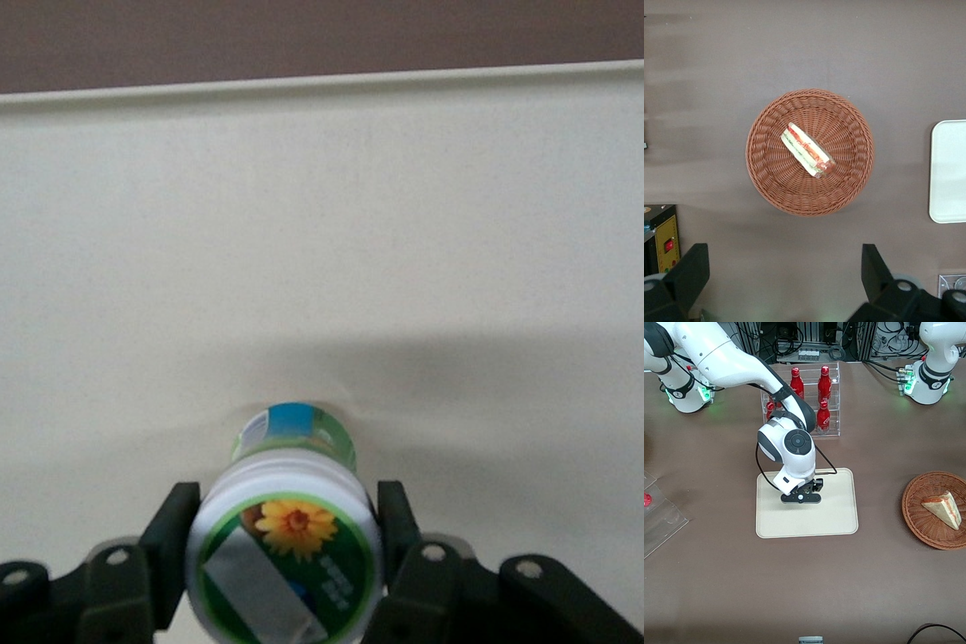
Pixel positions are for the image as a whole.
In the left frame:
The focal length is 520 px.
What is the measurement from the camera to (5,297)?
219mm

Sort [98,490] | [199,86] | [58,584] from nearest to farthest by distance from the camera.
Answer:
[58,584] → [199,86] → [98,490]

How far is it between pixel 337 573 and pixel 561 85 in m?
0.20

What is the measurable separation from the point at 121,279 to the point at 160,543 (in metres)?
0.14

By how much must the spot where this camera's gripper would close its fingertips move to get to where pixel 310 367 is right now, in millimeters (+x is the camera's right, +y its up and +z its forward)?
(5, 34, 68)

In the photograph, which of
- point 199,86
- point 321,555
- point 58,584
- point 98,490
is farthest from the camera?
point 98,490

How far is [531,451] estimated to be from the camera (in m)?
0.23

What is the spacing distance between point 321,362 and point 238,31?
0.463 ft

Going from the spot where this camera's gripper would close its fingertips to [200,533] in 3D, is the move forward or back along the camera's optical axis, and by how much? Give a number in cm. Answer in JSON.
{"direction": "back", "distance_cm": 2.3}

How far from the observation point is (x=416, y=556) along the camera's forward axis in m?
0.10

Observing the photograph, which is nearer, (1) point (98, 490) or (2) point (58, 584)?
(2) point (58, 584)

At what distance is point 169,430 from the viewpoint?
22.5cm

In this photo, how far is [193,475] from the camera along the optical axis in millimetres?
227

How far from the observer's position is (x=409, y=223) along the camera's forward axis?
0.22 meters

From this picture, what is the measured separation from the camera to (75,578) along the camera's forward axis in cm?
10.1

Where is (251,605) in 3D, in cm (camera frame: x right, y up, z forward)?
(-1.8, -7.3, 13.3)

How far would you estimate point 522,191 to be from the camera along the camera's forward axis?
0.21m

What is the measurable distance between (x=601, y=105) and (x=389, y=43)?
9.1 cm

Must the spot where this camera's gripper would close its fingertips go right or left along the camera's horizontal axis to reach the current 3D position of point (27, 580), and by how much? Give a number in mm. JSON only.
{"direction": "left", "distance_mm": 47}

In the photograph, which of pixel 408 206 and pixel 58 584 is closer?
pixel 58 584

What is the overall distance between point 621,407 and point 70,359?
0.24 metres

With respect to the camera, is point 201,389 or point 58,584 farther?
point 201,389

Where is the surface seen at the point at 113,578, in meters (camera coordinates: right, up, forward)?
(-0.040, -0.049, 0.098)

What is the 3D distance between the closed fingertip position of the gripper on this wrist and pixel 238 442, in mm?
55

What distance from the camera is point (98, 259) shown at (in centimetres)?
21.8

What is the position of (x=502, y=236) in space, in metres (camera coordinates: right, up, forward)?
(0.076, 0.036, 0.218)

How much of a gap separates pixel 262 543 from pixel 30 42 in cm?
21.5
